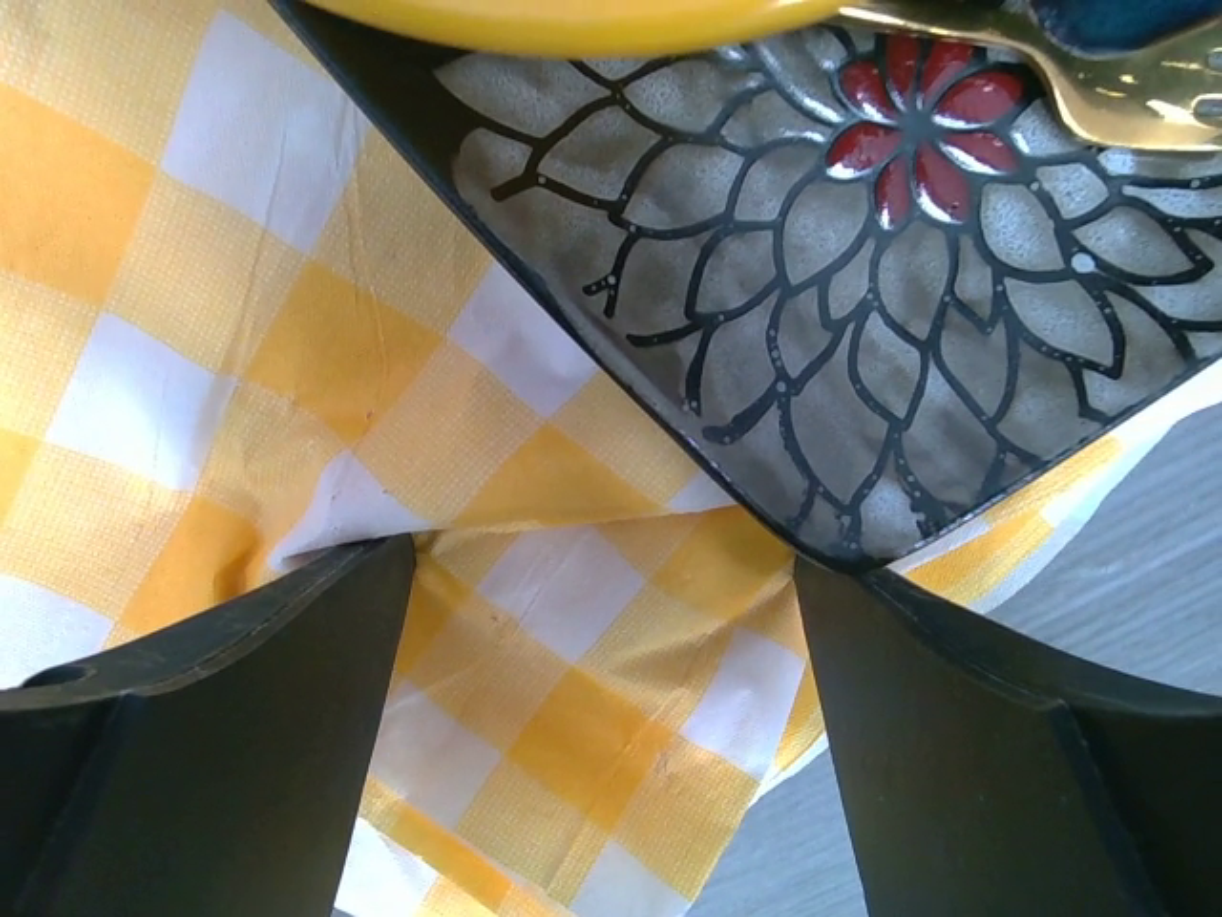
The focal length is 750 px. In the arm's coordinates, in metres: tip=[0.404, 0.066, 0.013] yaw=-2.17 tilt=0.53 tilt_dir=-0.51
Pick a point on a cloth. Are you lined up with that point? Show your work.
Cloth: pixel (270, 362)
Spot straight below the gripper: (599, 547)
Offset right in the picture ≈ -0.057 m
Offset up in the picture ≈ 0.039 m
Picture right, in the arm's axes = (cos(yaw), sin(yaw)) = (cos(-2.17), sin(-2.17)) = (-0.564, -0.826)
Picture up, in the arm's axes = (-sin(yaw), cos(yaw)) = (0.826, -0.564)
Move = offset right · picture right + offset up · picture up = -0.057 · (-0.564, -0.826) + 0.039 · (0.826, -0.564) = (0.064, 0.025) m
New position = tip + move = (0.404, 0.066) + (0.064, 0.025) = (0.468, 0.091) m
Distance to move = √(0.064² + 0.025²) = 0.069 m
Lined up (within 0.02 m)? 0.069 ≥ 0.02, so no
